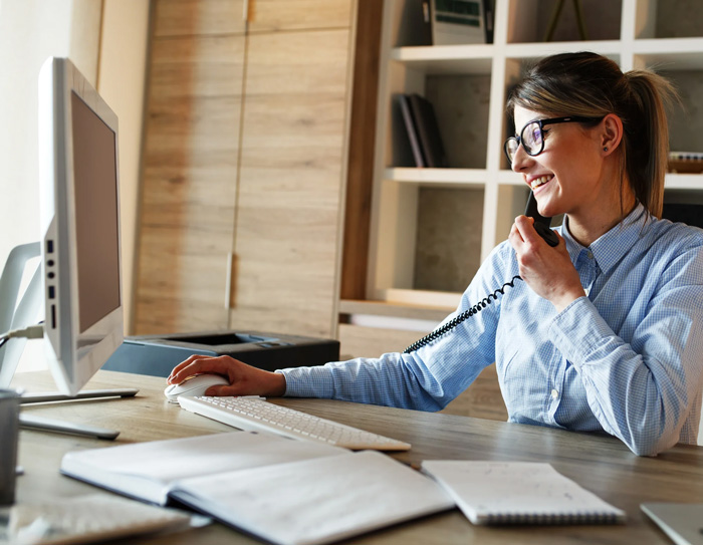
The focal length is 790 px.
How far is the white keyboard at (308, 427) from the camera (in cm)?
115.4
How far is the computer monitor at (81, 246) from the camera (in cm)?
91.5
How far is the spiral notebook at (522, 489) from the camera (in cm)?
85.1
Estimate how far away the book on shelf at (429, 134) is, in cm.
329.1
